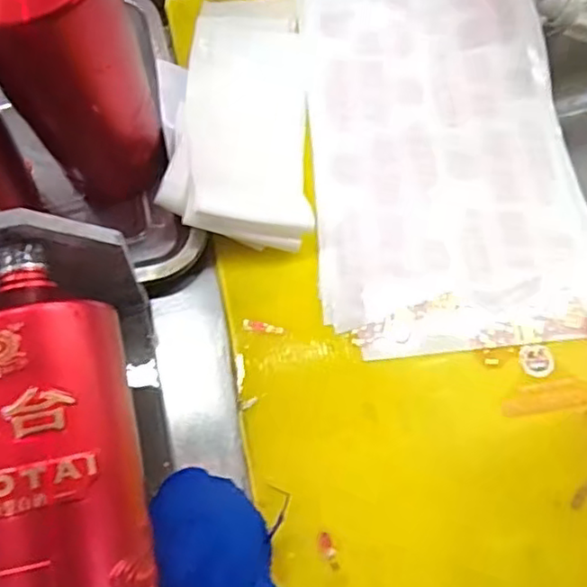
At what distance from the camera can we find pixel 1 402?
10.05 inches

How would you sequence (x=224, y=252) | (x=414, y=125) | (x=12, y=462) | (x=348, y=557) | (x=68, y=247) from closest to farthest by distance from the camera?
(x=12, y=462) → (x=68, y=247) → (x=348, y=557) → (x=224, y=252) → (x=414, y=125)

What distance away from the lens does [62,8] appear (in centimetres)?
29.1

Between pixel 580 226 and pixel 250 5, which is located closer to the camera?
pixel 580 226

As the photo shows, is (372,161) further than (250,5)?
No

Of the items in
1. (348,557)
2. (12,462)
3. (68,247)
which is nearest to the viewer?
(12,462)

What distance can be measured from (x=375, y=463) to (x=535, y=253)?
0.174 m

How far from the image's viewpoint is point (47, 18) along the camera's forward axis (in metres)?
0.294

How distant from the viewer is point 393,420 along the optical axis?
0.398 m

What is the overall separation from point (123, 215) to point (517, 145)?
0.287m

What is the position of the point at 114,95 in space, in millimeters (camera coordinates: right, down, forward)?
(-102, -113, 355)

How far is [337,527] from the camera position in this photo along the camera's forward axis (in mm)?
369

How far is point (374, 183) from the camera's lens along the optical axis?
45.8 cm

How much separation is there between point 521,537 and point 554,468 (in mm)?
44

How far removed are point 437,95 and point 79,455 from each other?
370 mm

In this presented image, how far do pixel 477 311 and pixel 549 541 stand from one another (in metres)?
0.136

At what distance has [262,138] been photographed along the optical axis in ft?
1.513

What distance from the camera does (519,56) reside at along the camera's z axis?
49.6 centimetres

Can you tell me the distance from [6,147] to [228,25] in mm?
215

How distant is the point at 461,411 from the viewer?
1.320ft

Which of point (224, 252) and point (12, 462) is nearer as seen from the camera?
point (12, 462)

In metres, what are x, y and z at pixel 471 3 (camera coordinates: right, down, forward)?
(0.141, -0.232, 0.512)

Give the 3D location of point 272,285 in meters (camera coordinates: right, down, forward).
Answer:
(-0.014, -0.005, 0.427)
